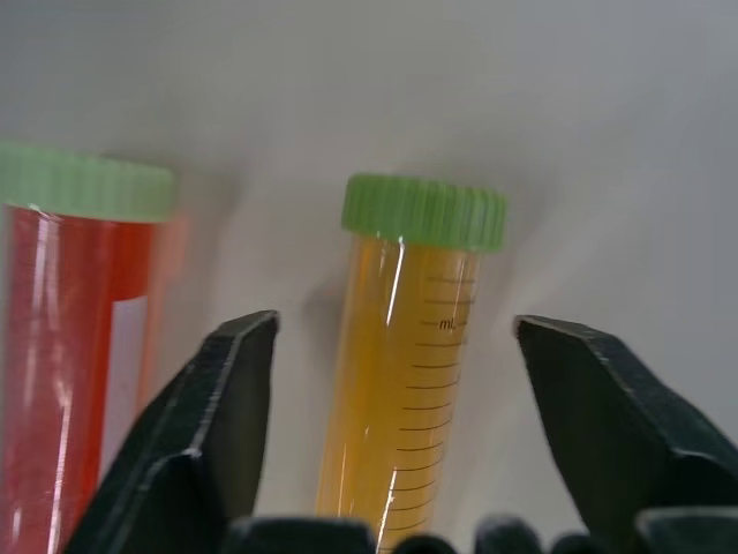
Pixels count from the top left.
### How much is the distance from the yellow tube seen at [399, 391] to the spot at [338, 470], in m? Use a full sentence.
A straight line from the yellow tube seen at [399, 391] to the spot at [338, 470] would be 0.028m long.

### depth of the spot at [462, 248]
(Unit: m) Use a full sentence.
The camera is separated from the spot at [462, 248] by 0.098m.

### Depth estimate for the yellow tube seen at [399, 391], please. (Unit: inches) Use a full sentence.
The yellow tube seen at [399, 391] is at a depth of 4.1in.

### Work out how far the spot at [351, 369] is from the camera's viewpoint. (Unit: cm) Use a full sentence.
The spot at [351, 369] has a depth from the camera of 10.8cm.

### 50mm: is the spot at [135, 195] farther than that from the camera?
Yes

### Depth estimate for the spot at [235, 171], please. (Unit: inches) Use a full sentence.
Looking through the camera, the spot at [235, 171] is about 4.6in away.

